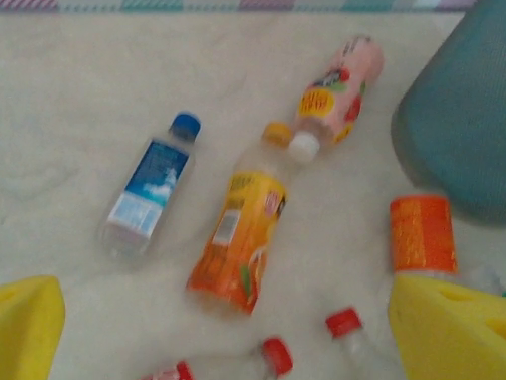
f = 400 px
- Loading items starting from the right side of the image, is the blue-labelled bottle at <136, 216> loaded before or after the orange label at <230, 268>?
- after
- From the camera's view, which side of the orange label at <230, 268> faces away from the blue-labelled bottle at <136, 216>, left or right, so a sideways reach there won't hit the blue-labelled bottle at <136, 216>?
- right
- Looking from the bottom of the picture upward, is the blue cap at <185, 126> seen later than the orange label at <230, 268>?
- yes
